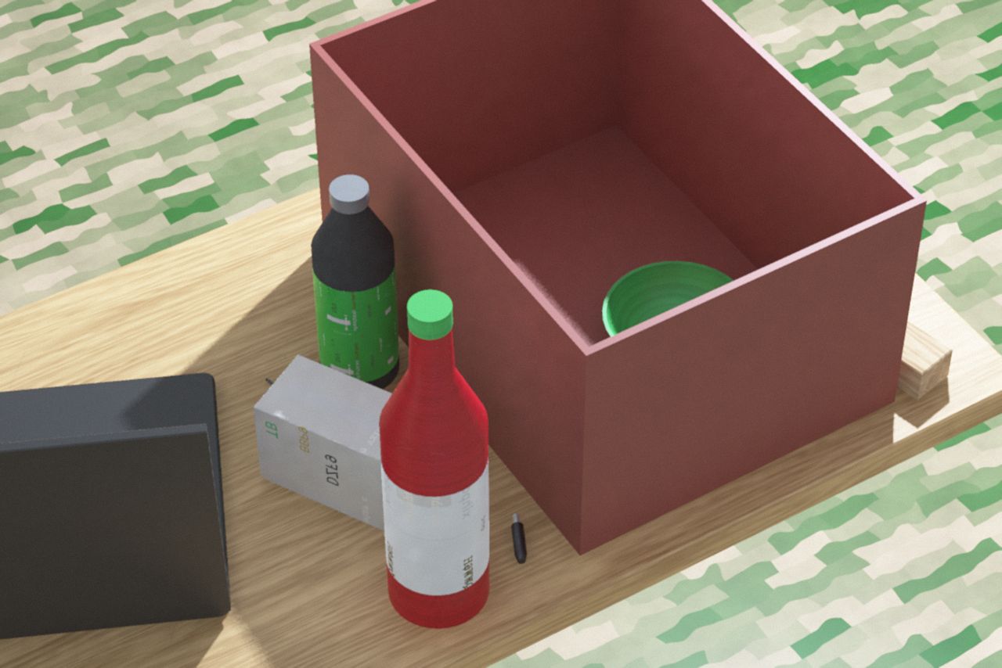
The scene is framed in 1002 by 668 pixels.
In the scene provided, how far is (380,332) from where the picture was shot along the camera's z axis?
200.9 cm

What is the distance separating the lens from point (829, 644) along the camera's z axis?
2.806m

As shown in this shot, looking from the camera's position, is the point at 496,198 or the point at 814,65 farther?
the point at 814,65

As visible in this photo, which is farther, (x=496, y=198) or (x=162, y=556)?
(x=496, y=198)

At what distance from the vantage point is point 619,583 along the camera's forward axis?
1.924 metres

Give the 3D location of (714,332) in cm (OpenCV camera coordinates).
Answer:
(15.4, -0.1, 184.5)

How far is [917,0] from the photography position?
3587mm

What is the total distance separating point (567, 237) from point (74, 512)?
1.884ft

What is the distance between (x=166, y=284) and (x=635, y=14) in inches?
17.93

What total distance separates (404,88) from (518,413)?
1.058 feet

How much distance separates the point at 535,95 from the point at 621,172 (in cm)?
10.7

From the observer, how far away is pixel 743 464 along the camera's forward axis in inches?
77.96

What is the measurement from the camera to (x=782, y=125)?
6.618 ft

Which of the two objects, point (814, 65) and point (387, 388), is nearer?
point (387, 388)

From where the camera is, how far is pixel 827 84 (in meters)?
3.462

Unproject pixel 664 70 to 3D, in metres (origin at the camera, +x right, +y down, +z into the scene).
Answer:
(0.137, -0.223, 2.154)

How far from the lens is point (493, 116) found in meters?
2.178
